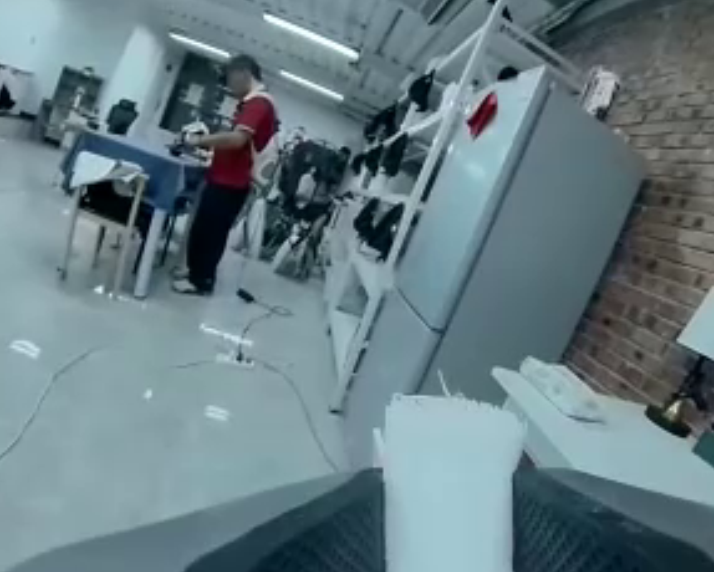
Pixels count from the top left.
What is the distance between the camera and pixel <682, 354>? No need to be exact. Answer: Roughly 0.8 m.
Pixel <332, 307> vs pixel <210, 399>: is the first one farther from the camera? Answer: Yep
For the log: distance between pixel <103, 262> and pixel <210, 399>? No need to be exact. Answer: Looks like 1.5 m.
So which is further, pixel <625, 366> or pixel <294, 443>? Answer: That's pixel <294, 443>.
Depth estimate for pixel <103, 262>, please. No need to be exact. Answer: Approximately 2.4 m.
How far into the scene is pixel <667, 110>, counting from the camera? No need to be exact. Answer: That's 1.1 m.
